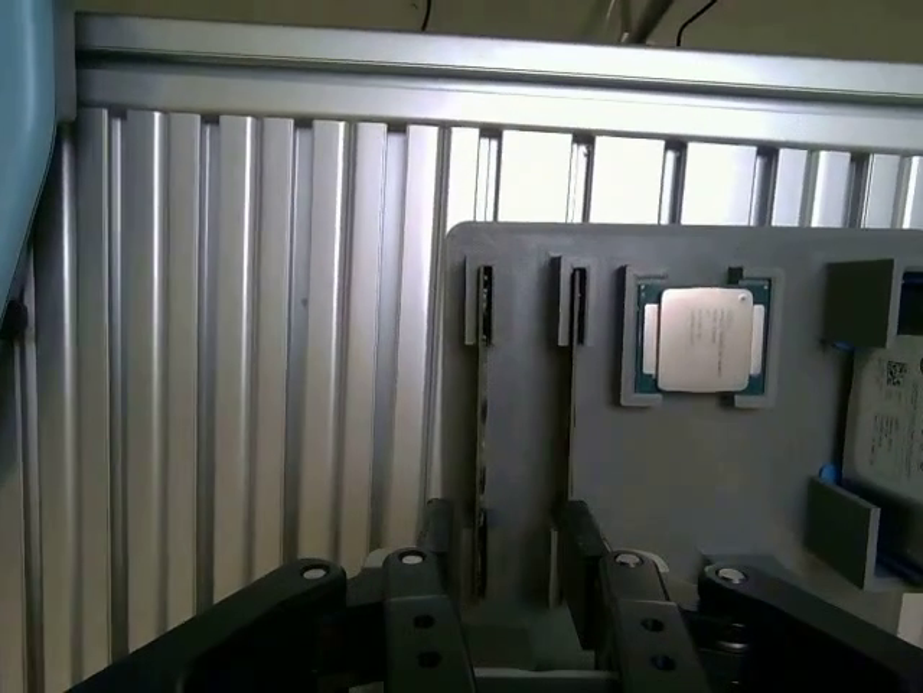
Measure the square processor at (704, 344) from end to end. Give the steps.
Real size ≈ 4.2 cm
Opposite edges: (704, 288), (704, 391)
Size in the image = 391 - 288 = 103 px
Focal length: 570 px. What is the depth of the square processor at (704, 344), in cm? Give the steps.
Distance = focal length · real size / size in the image = 570 · 4.2 / 103 = 23.2 cm
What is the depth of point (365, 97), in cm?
24.0
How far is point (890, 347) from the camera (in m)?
0.214
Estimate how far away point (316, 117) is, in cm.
24.2
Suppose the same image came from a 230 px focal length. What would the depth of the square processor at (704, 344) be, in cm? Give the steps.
Distance = focal length · real size / size in the image = 230 · 4.2 / 103 = 9.4 cm
